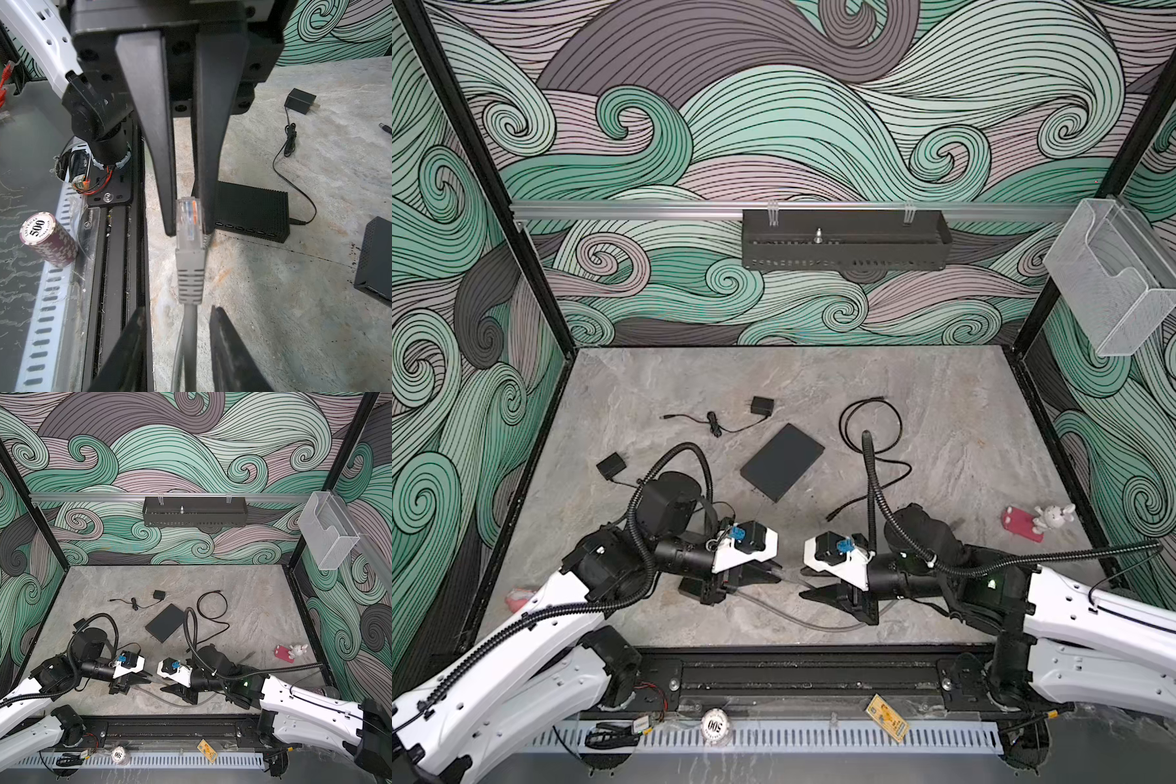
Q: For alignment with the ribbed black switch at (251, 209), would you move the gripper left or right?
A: right
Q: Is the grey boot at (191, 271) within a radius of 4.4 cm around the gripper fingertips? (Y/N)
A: Y
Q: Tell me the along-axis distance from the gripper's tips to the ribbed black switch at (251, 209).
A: 20.7 cm
